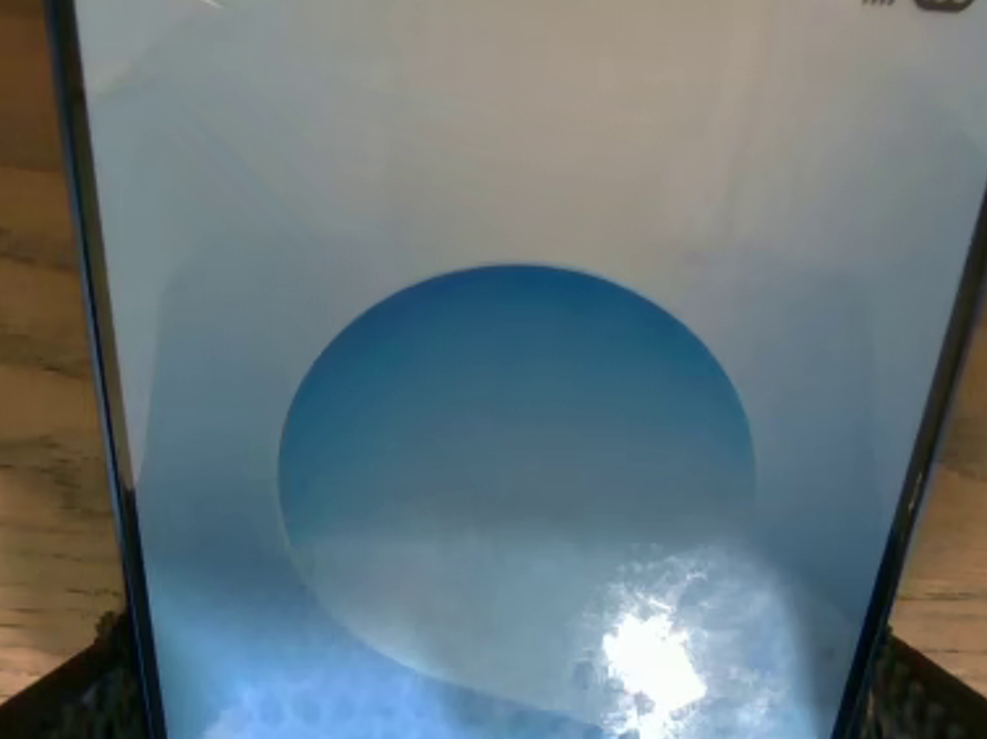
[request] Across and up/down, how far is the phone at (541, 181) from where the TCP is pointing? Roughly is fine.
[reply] Right by 0 centimeters; up by 6 centimeters
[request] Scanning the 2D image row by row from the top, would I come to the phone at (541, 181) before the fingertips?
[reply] Yes
